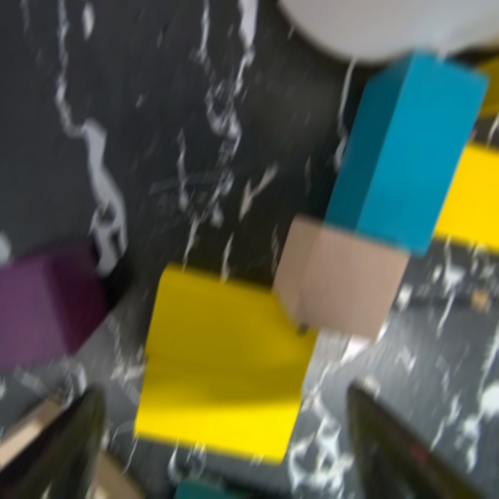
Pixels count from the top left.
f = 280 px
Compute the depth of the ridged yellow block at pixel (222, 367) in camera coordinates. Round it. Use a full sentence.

From the viewpoint of this photo, the ridged yellow block at pixel (222, 367) is 4 in away.

